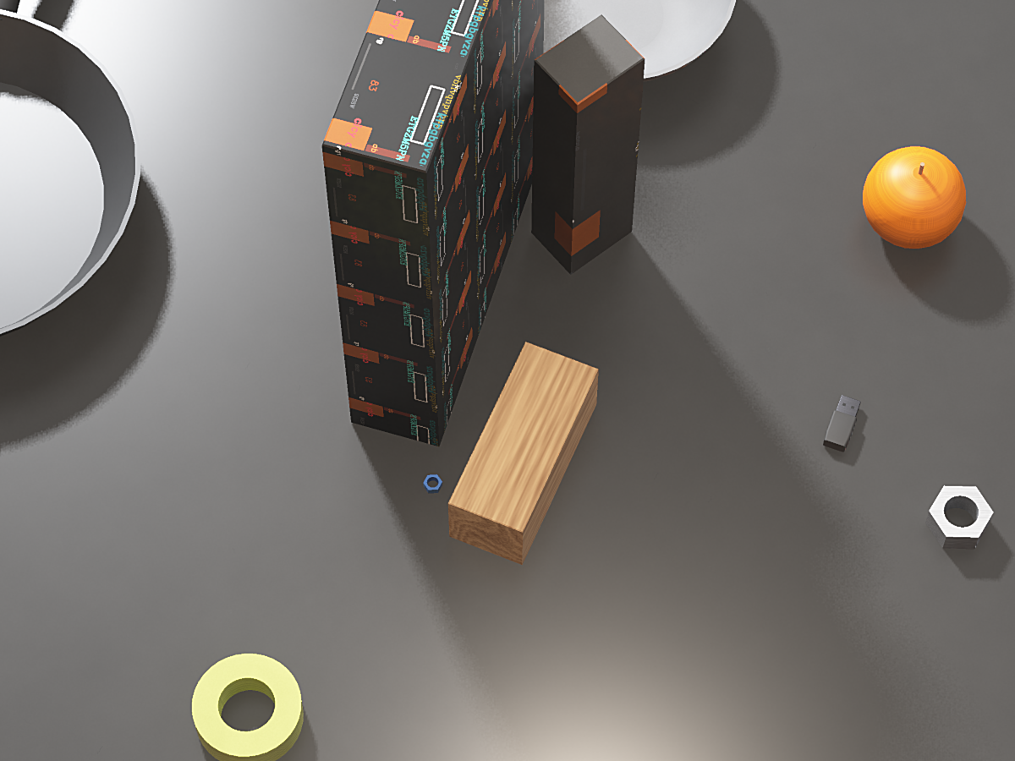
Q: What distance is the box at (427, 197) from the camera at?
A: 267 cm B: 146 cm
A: B
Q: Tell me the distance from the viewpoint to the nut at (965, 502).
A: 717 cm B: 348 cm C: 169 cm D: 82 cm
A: C
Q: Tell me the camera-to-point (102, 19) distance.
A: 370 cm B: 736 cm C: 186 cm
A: C
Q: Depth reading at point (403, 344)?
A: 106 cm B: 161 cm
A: B
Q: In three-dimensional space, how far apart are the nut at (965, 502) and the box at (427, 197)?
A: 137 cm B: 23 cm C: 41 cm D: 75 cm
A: C
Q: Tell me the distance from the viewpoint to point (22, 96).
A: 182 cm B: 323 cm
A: A
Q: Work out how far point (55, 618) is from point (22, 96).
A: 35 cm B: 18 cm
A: A
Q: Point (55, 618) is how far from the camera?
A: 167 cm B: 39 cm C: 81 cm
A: A
